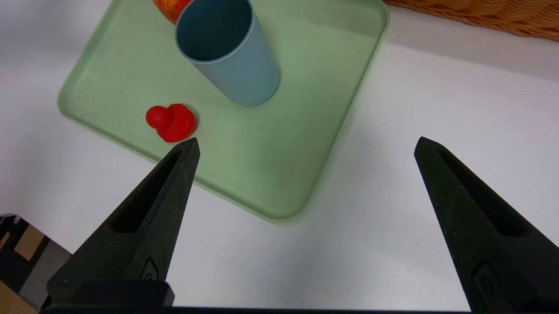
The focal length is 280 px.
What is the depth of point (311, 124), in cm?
30.4
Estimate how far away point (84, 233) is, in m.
0.340
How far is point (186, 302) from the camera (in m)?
0.291
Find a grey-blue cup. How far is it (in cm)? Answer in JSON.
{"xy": [220, 37], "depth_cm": 28.3}
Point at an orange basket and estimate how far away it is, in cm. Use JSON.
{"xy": [526, 18], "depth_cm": 25.0}
